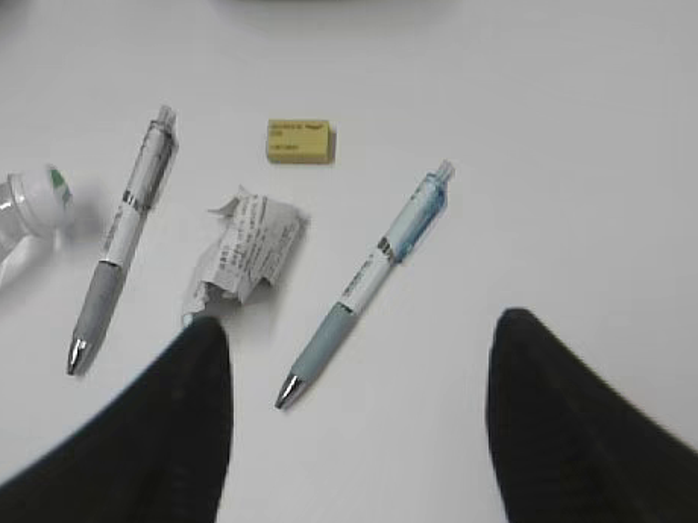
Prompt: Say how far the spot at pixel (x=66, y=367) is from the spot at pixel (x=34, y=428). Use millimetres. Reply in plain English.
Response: approx 29 mm

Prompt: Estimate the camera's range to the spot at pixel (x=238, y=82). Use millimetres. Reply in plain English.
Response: 407 mm from the camera.

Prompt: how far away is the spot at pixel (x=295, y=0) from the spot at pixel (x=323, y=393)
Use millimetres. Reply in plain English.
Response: The distance is about 228 mm.

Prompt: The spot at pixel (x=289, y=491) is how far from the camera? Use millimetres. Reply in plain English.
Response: 327 mm, roughly.

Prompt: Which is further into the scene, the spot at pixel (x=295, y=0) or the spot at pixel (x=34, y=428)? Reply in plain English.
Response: It would be the spot at pixel (x=295, y=0).

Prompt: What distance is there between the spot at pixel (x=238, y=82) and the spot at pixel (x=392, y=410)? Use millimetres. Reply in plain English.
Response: 197 mm

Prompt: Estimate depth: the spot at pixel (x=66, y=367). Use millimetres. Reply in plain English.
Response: Approximately 355 mm.

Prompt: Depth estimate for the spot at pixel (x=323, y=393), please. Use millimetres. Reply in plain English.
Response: Approximately 341 mm.

